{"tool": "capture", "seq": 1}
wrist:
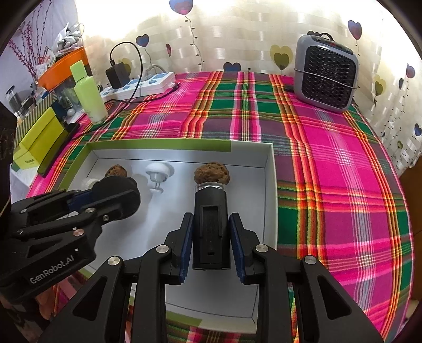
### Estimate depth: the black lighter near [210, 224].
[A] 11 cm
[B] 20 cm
A

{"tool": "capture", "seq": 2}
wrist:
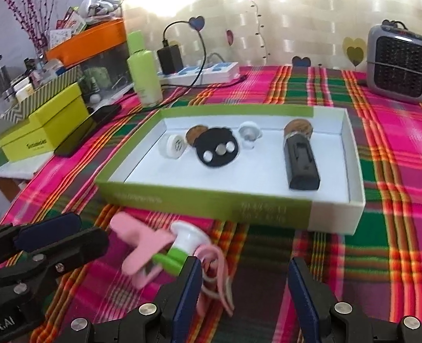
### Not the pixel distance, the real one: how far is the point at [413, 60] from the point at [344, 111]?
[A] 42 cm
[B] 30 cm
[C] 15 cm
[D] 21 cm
D

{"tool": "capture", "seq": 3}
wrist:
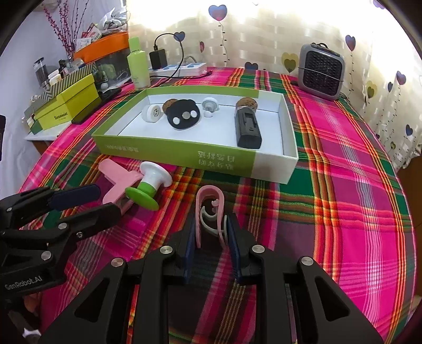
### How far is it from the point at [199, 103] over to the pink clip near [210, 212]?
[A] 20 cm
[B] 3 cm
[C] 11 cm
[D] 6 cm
A

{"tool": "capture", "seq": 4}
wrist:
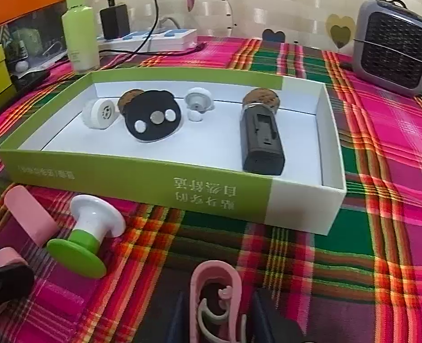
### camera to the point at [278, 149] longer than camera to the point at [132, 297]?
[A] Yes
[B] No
A

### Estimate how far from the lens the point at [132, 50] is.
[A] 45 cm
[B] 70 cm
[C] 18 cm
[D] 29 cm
A

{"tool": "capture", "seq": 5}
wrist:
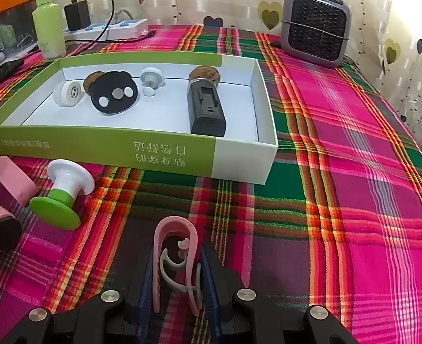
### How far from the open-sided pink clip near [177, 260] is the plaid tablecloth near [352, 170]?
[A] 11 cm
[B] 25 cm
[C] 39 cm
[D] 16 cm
D

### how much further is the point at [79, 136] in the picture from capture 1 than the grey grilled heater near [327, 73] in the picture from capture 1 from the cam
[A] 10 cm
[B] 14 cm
A

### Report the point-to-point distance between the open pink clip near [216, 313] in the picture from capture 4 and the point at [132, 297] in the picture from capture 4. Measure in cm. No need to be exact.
4 cm.

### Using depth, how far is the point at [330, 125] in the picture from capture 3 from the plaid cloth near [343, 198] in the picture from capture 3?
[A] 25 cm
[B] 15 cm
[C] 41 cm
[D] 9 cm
B

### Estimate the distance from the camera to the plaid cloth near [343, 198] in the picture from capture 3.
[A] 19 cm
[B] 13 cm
B

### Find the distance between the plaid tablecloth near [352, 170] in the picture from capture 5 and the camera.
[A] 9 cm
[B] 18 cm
B

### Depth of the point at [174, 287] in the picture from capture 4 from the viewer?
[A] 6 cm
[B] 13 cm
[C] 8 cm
B

